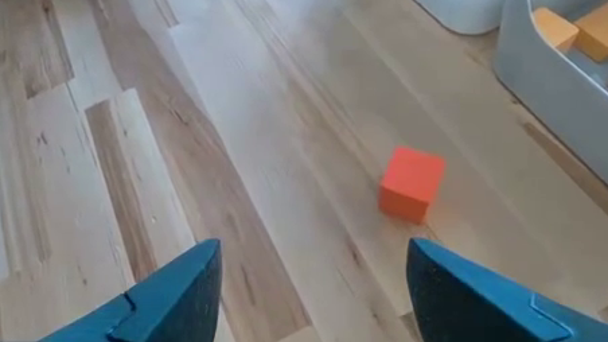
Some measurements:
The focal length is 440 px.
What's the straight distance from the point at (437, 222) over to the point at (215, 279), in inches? approx. 7.7 inches
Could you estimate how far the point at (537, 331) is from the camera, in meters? approx. 0.064 meters
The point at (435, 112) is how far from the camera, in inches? approx. 12.0 inches
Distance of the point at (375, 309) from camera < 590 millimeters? yes
